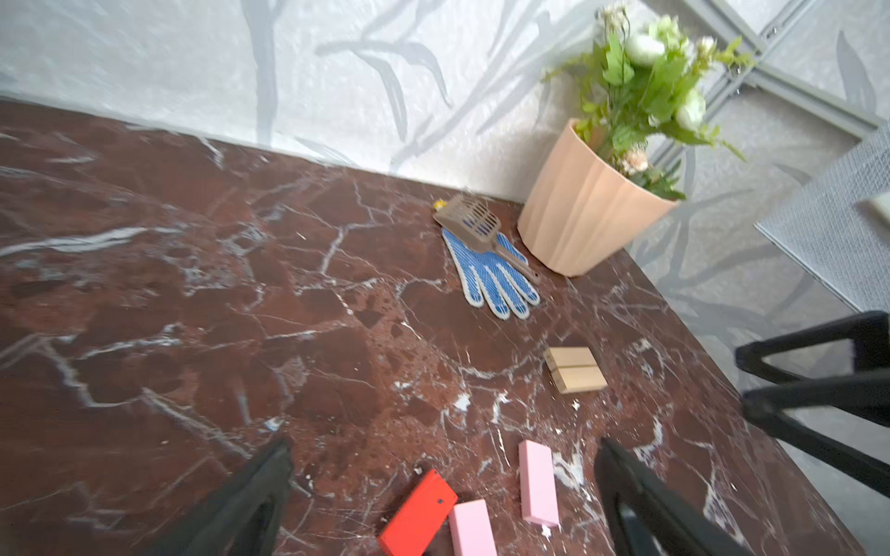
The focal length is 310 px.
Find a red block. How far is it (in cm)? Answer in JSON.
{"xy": [406, 537], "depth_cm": 22.3}
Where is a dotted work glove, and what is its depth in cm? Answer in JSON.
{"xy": [489, 279], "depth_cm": 45.6}
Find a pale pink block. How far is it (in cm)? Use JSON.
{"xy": [536, 458], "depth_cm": 30.1}
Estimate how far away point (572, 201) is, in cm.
46.4
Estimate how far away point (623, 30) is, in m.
0.46
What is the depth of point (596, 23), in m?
0.49
